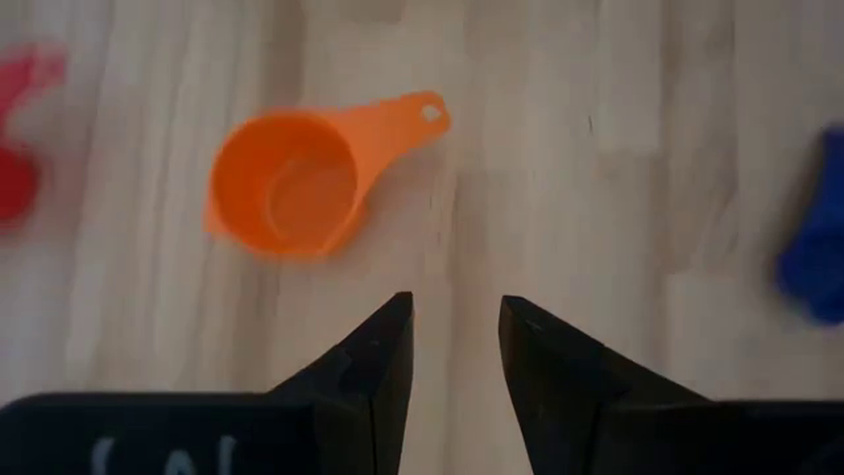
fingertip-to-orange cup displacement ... 9.0 centimeters to the left; 1.1 centimeters up; 18.3 centimeters forward
